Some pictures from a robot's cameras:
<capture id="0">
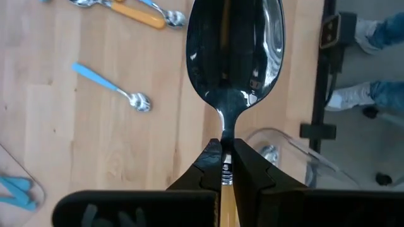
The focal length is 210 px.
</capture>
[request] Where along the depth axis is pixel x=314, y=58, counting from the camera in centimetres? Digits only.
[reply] 34.6
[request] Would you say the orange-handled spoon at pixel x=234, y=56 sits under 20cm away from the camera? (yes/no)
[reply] yes
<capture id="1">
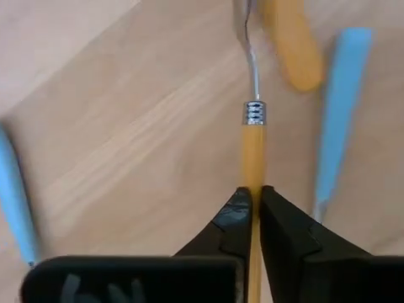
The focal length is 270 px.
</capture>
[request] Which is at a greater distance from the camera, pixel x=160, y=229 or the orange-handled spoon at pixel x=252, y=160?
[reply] pixel x=160, y=229
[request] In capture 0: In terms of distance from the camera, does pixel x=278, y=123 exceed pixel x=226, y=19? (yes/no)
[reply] yes
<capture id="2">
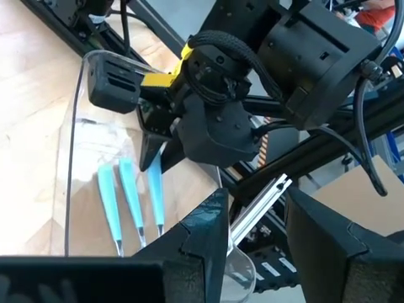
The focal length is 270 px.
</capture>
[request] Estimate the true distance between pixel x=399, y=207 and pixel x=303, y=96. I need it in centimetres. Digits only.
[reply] 202.9
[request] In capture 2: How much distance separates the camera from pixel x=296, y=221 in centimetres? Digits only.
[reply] 8.4
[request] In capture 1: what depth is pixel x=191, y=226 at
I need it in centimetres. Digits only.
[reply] 16.2
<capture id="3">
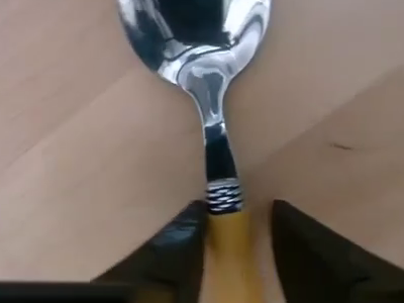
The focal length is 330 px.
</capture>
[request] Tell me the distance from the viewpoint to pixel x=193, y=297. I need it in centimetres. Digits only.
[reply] 8.0
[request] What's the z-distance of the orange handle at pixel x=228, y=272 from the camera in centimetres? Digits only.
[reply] 9.3
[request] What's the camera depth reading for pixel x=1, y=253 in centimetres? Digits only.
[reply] 8.6
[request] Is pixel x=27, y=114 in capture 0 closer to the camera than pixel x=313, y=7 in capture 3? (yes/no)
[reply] no
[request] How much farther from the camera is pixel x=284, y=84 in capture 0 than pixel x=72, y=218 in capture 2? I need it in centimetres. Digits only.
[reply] 5.4
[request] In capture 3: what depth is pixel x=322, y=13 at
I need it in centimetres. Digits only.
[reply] 7.8
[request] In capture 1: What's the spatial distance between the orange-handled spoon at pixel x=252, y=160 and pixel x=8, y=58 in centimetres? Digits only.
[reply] 15.0
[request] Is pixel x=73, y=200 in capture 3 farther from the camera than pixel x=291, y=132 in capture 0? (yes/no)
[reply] no
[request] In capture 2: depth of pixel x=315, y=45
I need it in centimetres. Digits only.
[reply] 17.8
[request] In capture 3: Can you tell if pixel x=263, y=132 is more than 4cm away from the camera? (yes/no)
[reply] yes
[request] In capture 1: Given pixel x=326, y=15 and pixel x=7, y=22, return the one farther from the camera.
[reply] pixel x=7, y=22
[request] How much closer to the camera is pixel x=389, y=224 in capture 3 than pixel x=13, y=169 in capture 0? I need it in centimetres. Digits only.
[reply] 29.1
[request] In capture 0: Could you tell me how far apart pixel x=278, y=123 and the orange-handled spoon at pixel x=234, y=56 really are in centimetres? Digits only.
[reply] 28.5
